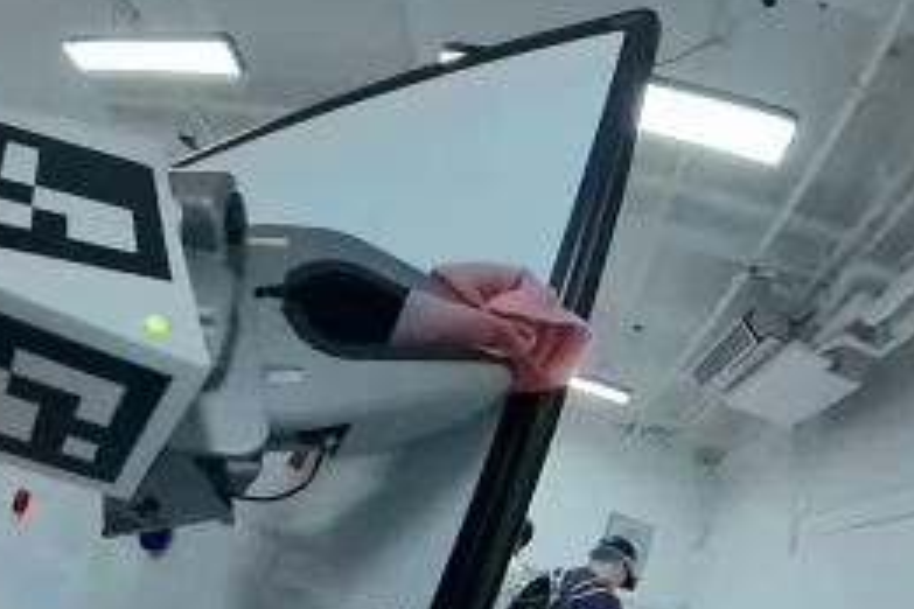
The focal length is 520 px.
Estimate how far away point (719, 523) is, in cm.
494.8
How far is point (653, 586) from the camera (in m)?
5.28
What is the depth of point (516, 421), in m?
0.22
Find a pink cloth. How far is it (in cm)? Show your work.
Position in the image: (502, 313)
Opposite edges: (430, 295), (584, 353)
Span in pixels = √((584 - 430)² + (353 - 295)²) = 165 px
Real span ≈ 6.9 cm
Distance from the camera = focal length · real span / span in pixels = 520 · 6.9 / 165 = 21.7 cm
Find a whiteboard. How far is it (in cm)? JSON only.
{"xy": [485, 159], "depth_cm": 33.8}
